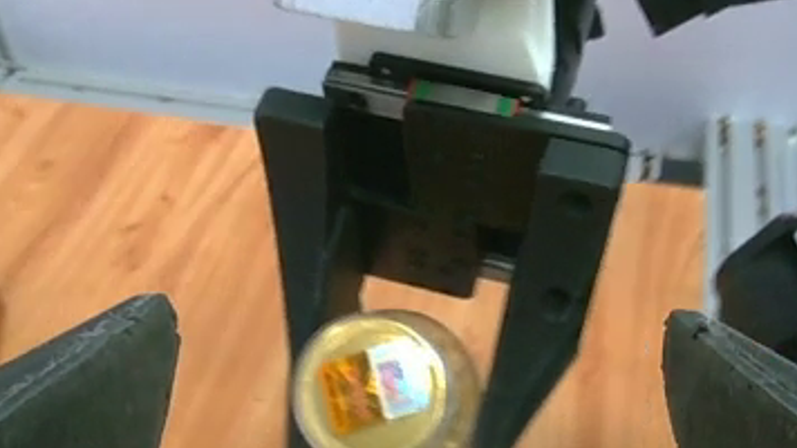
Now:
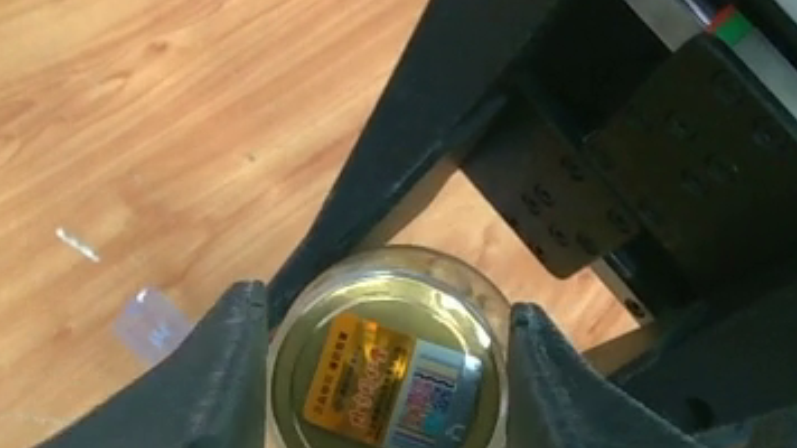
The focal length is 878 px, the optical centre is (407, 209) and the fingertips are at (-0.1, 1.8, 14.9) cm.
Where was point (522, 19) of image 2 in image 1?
[316, 157]
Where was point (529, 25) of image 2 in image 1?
[321, 158]
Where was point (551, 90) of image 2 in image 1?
[380, 189]
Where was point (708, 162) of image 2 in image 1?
[466, 162]
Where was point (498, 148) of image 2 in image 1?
[378, 245]
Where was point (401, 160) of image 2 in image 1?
[310, 276]
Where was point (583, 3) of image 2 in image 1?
[346, 127]
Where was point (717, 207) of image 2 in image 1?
[492, 182]
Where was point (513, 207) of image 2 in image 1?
[410, 273]
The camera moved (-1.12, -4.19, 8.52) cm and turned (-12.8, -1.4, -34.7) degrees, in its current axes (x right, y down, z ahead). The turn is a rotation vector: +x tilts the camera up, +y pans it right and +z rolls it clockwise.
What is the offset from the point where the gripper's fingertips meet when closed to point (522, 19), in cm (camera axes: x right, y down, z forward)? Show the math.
In image 1: (316, 157)
Lens distortion: small
Corrected for the turn = (316, 157) rotated by (12.8, 1.4, 34.7) degrees = (440, -72)
Disparity in y = -72 - 19 = -91 px
Pixels from centre = -72 - 209 = -281 px
Depth = (focal length · move down - pixels from centre · move ahead) / disparity = (878 · (-4.19) - (-281) · 8.52) / (-91) = (-3678.82 - (-2394.12)) / (-91) = -1284.7 / (-91) = 14.1 cm
Right of the camera = (x - centre x) · depth / focal length = (522 - 407) · 14.1 / 878 = 1.8 cm
Down from the camera = (y - centre y) · depth / focal length = (19 - 209) · 14.1 / 878 = -3.1 cm
From the fingertips = (right, down, depth) - fingertips = (1.8, -3.1, 14.1) - (-0.1, 1.8, 14.9) = (1.9, -4.9, -0.8) cm
Would the fingertips close on that exact spot? no
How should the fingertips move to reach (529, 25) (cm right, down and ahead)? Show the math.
In image 1: (321, 158)
Lens distortion: small
Corrected for the turn = (321, 158) rotated by (12.8, 1.4, 34.7) degrees = (444, -68)
Disparity in y = -68 - 25 = -93 px
Pixels from centre = -68 - 209 = -277 px
Depth = (focal length · move down - pixels from centre · move ahead) / disparity = (878 · (-4.19) - (-277) · 8.52) / (-93) = (-3678.82 - (-2360.04)) / (-93) = -1318.78 / (-93) = 14.2 cm
Right of the camera = (x - centre x) · depth / focal length = (529 - 407) · 14.2 / 878 = 2.0 cm
Down from the camera = (y - centre y) · depth / focal length = (25 - 209) · 14.2 / 878 = -3.0 cm
From the fingertips = (right, down, depth) - fingertips = (2.0, -3.0, 14.2) - (-0.1, 1.8, 14.9) = (2.1, -4.8, -0.7) cm
Would the fingertips close on that exact spot? no
